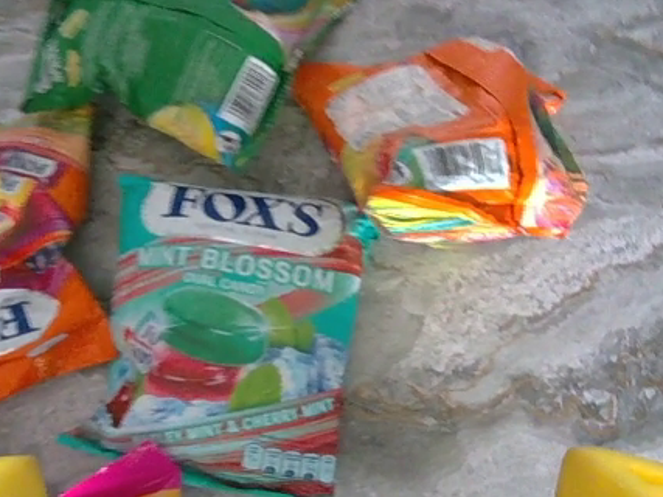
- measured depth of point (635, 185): 0.301 m
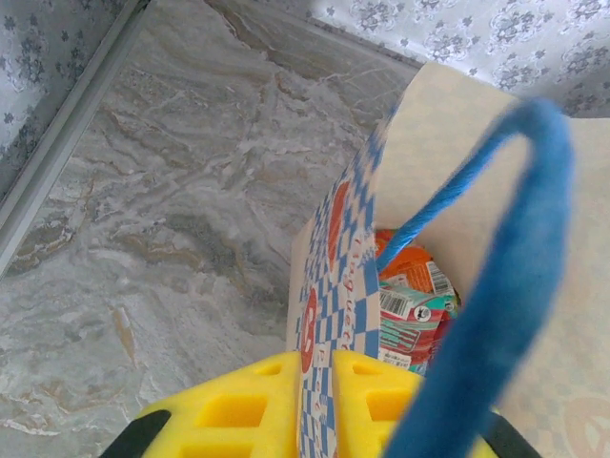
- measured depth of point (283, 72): 0.486 m
